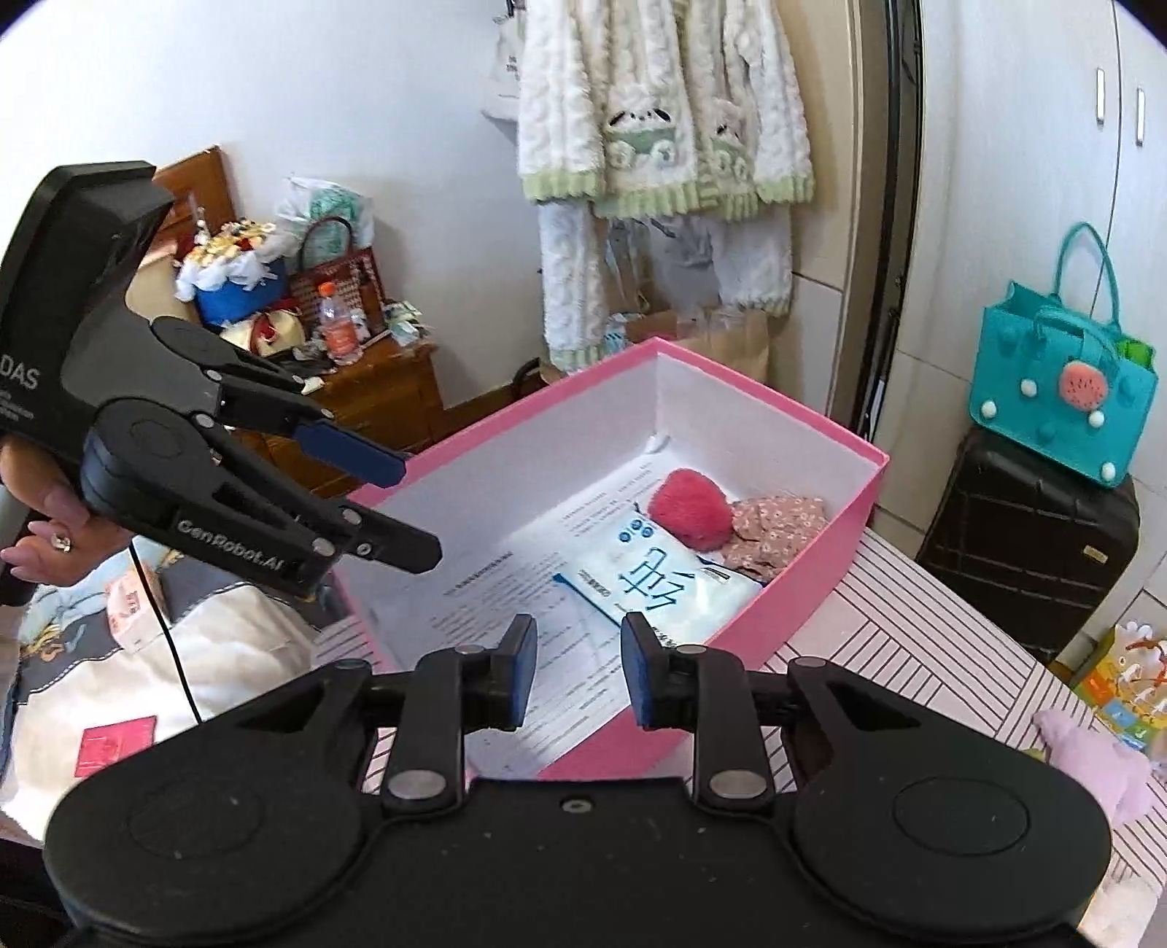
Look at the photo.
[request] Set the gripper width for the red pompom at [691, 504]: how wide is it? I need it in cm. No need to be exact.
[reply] roughly 6 centimetres
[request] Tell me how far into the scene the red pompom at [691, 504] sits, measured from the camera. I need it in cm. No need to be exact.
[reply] roughly 37 centimetres
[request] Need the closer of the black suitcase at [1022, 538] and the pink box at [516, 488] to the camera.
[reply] the pink box
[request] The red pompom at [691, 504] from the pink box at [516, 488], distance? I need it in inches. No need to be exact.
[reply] roughly 5 inches
